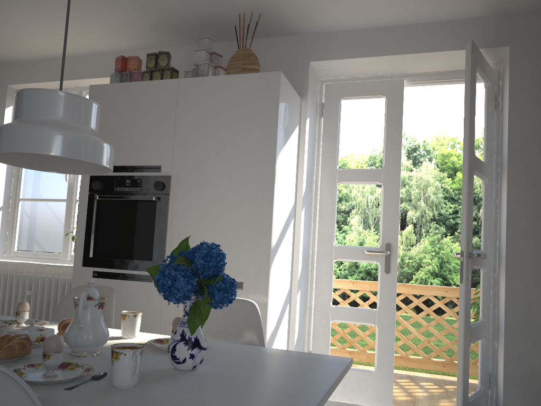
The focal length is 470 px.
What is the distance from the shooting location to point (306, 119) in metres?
3.25

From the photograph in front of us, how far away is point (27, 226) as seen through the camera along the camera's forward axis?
417 centimetres

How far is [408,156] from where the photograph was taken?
12.0 meters

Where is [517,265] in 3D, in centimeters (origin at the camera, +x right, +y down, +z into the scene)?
(146, 26, 277)

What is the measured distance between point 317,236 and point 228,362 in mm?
2132

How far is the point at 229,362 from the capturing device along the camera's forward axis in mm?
1414

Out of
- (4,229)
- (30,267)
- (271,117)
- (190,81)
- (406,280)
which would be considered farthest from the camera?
(406,280)

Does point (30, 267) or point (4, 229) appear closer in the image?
point (30, 267)

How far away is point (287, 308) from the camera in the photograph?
3.09 metres

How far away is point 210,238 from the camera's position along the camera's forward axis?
9.30 feet

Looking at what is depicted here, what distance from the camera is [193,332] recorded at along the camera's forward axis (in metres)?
1.27

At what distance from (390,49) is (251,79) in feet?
3.26

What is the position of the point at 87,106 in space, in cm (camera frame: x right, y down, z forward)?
(-59, -37, 151)

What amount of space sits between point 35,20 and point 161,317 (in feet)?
7.57

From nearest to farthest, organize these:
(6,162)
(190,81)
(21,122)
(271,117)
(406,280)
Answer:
(21,122) → (6,162) → (271,117) → (190,81) → (406,280)

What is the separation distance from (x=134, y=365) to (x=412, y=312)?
4.67 metres

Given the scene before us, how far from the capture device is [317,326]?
341 centimetres

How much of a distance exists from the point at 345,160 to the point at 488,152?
9266mm

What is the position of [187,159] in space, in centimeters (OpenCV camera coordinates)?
(-52, -39, 293)

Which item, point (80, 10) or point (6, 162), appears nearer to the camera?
point (6, 162)

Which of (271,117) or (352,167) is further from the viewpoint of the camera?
(352,167)

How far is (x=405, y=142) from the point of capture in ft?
39.6

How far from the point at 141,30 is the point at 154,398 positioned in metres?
3.05
